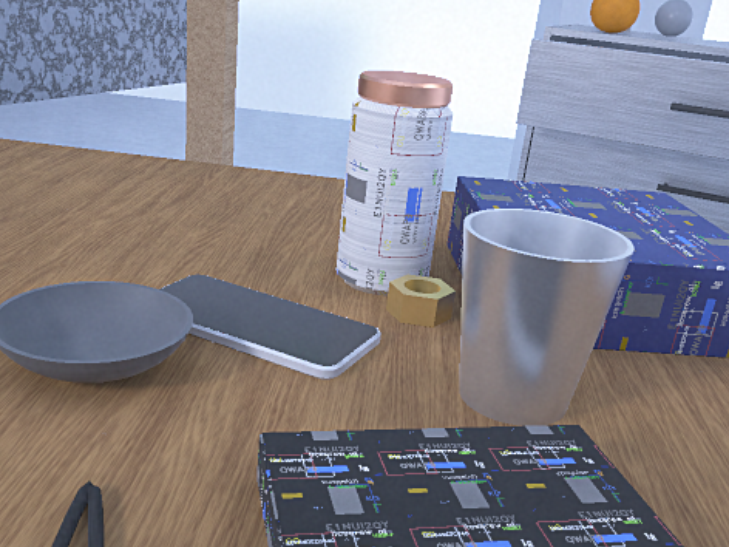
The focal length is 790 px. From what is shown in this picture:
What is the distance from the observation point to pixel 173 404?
39.7 cm

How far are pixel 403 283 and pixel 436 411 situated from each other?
13.4 cm

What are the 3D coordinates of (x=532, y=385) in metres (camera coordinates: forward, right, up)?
(0.403, 0.085, -0.057)

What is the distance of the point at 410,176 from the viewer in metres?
0.531

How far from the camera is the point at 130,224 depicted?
65.4cm

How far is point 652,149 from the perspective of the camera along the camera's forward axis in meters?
1.453

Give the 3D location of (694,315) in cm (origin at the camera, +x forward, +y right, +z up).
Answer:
(51.3, 20.9, -2.8)

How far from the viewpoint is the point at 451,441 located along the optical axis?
0.349 metres

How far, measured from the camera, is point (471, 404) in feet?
1.396

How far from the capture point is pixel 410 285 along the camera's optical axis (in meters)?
0.544

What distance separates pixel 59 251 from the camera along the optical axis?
1.907 feet

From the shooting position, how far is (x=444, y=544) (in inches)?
11.10

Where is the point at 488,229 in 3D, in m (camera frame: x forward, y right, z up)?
(0.439, 0.067, 0.023)
